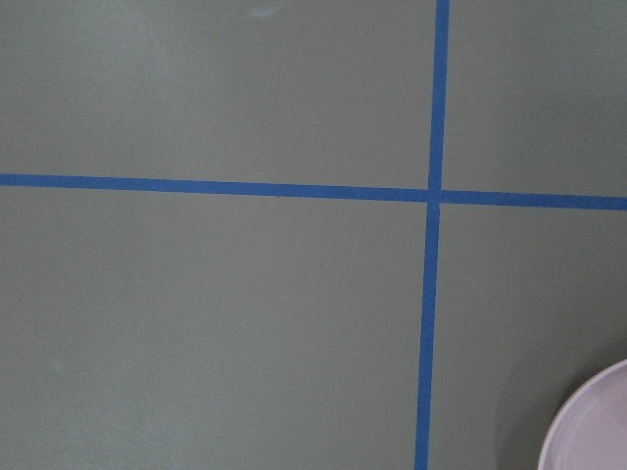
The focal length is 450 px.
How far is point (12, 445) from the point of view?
38.8 centimetres

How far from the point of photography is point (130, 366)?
1.236ft

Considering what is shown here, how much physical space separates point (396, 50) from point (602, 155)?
0.17m

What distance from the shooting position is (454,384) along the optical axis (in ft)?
1.15

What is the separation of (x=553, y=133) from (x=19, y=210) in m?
0.44

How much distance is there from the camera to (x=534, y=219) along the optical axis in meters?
0.35

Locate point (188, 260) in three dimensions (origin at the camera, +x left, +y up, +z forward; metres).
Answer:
(0.102, -0.020, 0.372)

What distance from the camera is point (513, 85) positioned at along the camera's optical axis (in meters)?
0.35

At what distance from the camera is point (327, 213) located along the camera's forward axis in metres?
0.36

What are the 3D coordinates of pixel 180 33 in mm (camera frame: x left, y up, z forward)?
(108, 166, 370)

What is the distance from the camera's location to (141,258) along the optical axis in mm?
375

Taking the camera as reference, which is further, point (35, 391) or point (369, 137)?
point (35, 391)

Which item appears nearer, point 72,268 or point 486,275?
point 486,275

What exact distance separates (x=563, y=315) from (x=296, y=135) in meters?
0.25

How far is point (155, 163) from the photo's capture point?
37.3 cm

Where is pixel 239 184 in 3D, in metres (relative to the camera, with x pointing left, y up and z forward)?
(0.060, 0.042, 0.366)

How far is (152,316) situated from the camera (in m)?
0.38

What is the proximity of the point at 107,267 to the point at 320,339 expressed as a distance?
0.612 ft

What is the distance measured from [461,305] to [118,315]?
27.8cm

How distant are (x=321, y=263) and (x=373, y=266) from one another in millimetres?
41
